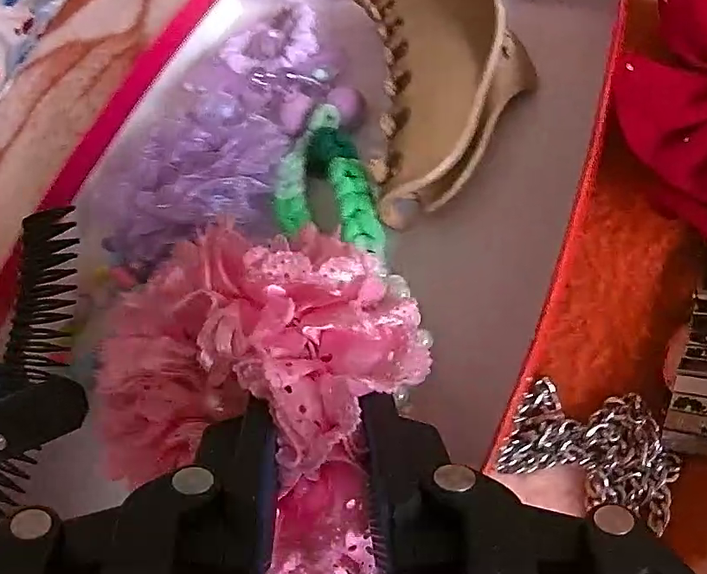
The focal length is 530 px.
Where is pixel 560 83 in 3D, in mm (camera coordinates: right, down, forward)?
(74, -69, 167)

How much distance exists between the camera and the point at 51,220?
0.583 feet

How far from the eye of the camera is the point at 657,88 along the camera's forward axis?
0.454 ft

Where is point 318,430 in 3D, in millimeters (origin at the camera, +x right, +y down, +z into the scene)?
(-7, 28, 100)

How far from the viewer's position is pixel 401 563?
7.1 cm

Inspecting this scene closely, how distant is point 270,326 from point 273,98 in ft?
0.399

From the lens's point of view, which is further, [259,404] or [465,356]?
[465,356]

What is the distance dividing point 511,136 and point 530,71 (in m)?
0.026

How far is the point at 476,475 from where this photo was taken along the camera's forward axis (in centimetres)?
8.4

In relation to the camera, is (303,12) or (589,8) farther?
(303,12)

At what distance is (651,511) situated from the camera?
0.117 m

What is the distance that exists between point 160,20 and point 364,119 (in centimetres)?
21.9

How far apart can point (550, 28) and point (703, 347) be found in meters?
0.128

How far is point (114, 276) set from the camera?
0.190 meters

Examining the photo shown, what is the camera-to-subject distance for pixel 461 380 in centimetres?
14.0

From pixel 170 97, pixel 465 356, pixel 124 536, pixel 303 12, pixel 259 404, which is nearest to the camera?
pixel 124 536

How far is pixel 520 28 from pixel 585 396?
13.7 centimetres

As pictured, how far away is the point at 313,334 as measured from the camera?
0.341 ft

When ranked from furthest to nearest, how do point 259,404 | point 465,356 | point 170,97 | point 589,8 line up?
point 170,97, point 589,8, point 465,356, point 259,404

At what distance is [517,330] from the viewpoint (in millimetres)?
140

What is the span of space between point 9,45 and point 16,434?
411mm

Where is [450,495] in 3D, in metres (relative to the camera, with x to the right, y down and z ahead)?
(0.016, 0.033, 0.079)

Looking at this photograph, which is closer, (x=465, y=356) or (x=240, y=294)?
(x=240, y=294)
